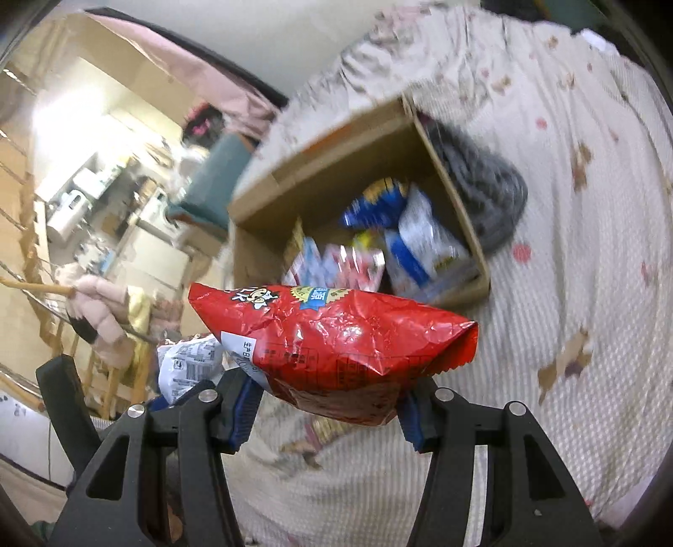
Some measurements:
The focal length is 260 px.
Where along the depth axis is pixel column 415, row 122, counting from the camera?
The camera is 21.8 centimetres from pixel column 415, row 122.
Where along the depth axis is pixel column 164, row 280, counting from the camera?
The camera is 233.2 centimetres from pixel column 164, row 280.
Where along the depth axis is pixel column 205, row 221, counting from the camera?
The camera is 62.2 centimetres from pixel column 205, row 221.
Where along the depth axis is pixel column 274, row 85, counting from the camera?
The camera is 123.5 centimetres from pixel column 274, row 85.
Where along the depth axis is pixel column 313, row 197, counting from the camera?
The camera is 33.0 centimetres from pixel column 313, row 197.
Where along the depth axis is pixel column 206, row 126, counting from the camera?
The camera is 87.2 centimetres from pixel column 206, row 126.
